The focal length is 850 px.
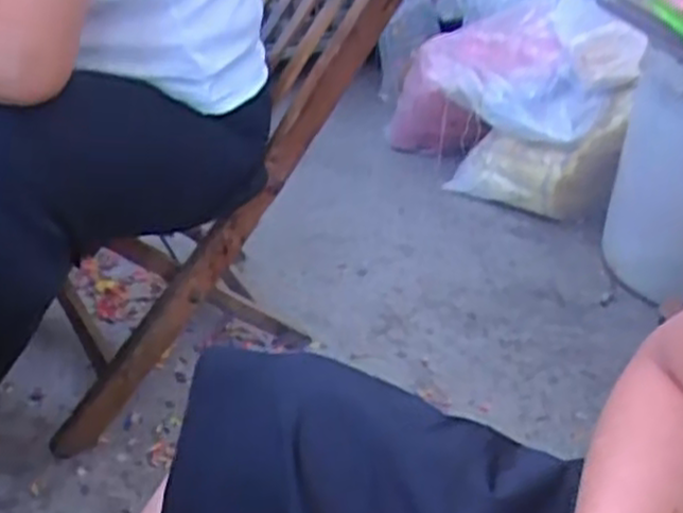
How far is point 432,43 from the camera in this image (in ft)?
5.60

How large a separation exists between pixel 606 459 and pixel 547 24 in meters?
1.38

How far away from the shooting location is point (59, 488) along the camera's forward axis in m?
1.10

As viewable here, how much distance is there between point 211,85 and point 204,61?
1.36 inches

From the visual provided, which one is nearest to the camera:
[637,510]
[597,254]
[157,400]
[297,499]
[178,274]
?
[637,510]

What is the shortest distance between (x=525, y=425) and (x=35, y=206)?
78.8 cm

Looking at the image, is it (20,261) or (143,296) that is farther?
(143,296)

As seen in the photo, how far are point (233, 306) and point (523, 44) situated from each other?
31.91 inches

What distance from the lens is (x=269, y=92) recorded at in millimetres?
1033

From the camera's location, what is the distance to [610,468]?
398mm

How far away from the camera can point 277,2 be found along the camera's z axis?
1118 mm

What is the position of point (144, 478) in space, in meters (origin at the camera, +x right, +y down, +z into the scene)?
(-0.261, 0.295, 1.119)

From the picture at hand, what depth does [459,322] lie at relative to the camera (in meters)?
1.39

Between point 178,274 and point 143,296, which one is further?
point 143,296

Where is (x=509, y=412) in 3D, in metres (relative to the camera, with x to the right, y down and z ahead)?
(0.249, 0.231, 1.260)

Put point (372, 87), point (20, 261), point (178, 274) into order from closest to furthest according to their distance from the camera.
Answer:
point (20, 261) < point (178, 274) < point (372, 87)

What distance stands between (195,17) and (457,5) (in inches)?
50.33

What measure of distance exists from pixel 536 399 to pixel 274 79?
2.028 ft

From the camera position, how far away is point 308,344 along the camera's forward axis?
1.32 meters

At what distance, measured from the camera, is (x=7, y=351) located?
2.691 feet

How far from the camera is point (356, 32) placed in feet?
3.38

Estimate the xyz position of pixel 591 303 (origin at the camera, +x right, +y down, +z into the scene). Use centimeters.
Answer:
(42.5, 8.0, 145.6)

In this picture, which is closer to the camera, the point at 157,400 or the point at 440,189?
the point at 157,400
